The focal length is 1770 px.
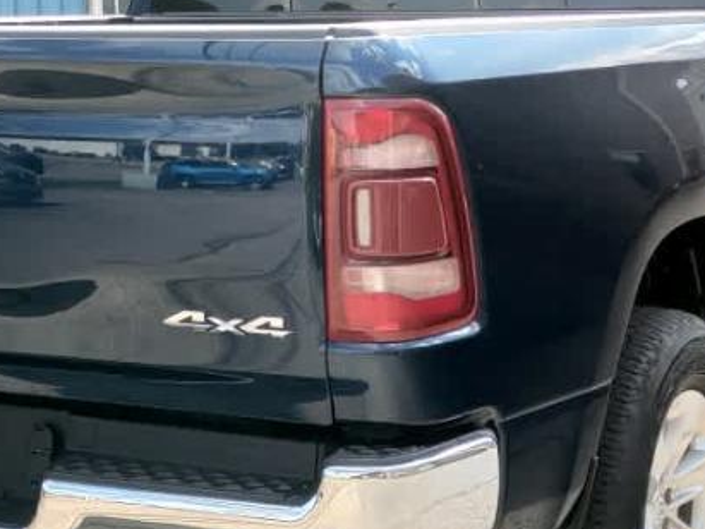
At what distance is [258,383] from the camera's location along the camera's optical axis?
283 centimetres

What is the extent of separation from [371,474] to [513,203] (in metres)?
0.55

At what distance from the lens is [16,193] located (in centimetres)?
297

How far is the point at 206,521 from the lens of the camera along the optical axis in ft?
9.14

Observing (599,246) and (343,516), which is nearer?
(343,516)

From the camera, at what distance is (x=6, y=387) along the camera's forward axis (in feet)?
9.97

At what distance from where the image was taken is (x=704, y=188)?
360 cm

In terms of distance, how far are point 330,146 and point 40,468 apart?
0.77 m

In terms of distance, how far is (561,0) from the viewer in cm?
433

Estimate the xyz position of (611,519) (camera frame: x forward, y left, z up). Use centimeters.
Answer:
(330, -48, -47)

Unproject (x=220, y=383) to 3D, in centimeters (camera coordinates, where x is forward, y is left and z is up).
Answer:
(286, 21, -19)

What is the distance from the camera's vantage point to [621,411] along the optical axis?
3.33 metres

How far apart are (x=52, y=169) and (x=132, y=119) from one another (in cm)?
18

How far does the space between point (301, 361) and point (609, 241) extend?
74 centimetres

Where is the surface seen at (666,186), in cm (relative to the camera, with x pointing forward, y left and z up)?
(346, -61, 15)

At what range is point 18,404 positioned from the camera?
305cm

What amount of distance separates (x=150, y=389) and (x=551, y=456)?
2.33 ft

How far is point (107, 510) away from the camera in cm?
284

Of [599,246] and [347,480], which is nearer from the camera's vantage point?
[347,480]

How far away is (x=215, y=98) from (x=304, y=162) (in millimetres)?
184
